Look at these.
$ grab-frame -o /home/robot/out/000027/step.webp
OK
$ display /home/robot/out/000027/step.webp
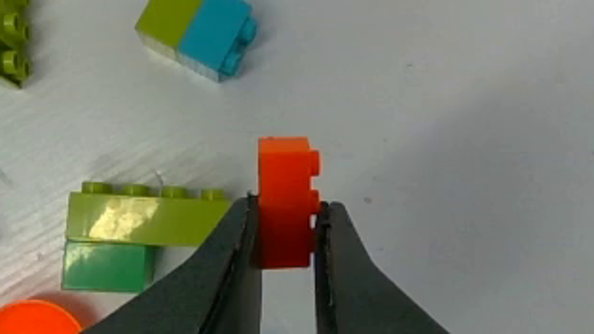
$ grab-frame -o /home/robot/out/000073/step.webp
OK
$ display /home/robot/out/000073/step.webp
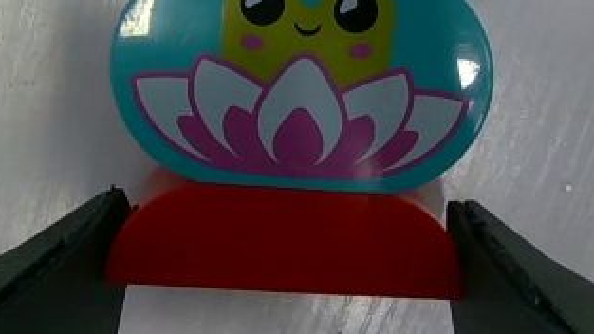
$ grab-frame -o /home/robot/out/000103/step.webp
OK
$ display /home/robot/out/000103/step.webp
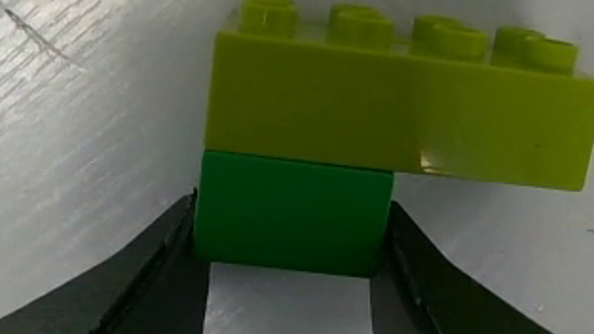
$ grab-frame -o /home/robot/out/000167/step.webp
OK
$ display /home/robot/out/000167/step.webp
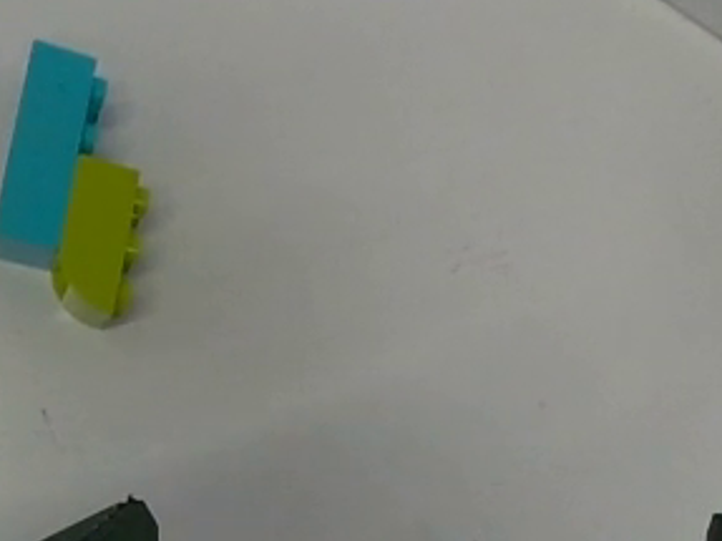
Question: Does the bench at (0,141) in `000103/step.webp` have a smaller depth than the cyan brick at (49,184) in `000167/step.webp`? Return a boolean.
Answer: True

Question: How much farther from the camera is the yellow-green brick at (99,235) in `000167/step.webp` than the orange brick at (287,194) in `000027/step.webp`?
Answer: 16.7 centimeters

